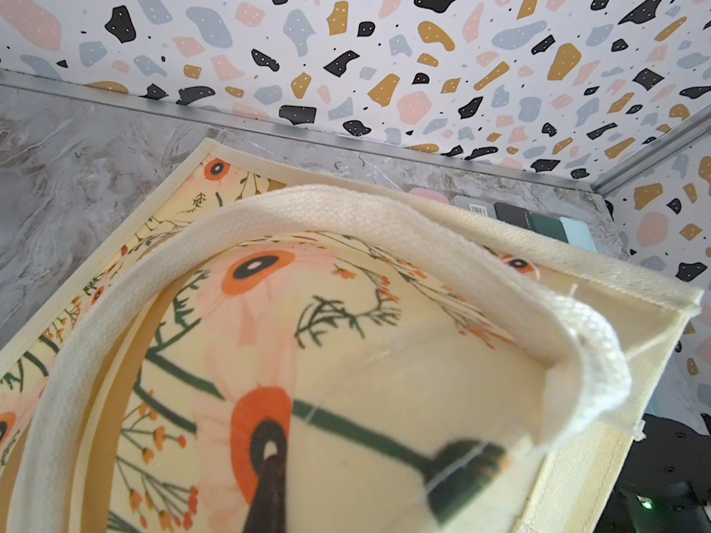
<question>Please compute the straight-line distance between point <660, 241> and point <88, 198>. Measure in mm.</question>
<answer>954 millimetres</answer>
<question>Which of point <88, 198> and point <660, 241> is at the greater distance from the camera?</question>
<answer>Point <660, 241></answer>
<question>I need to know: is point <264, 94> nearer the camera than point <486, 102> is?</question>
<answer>Yes</answer>
